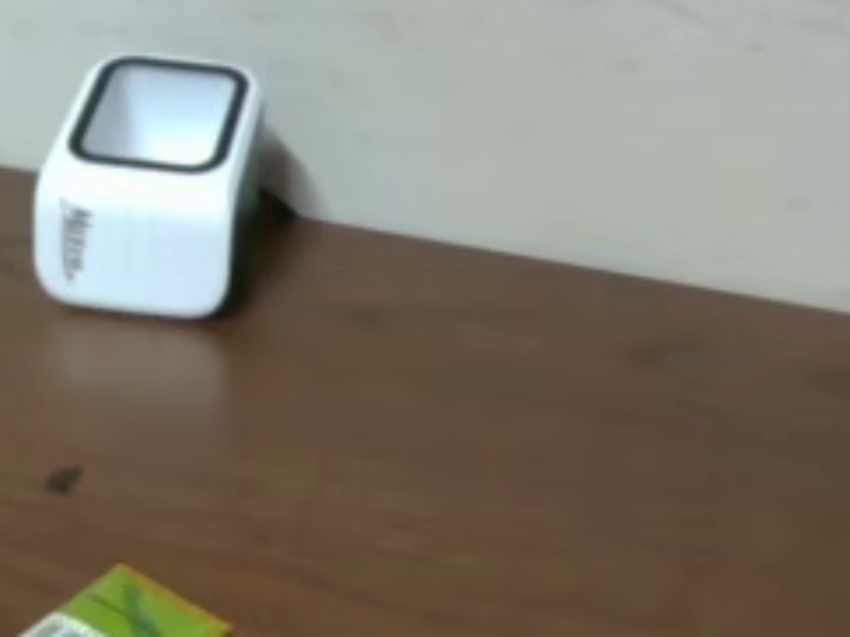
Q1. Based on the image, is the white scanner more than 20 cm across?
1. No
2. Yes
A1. 1

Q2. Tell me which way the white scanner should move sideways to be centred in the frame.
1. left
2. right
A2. 2

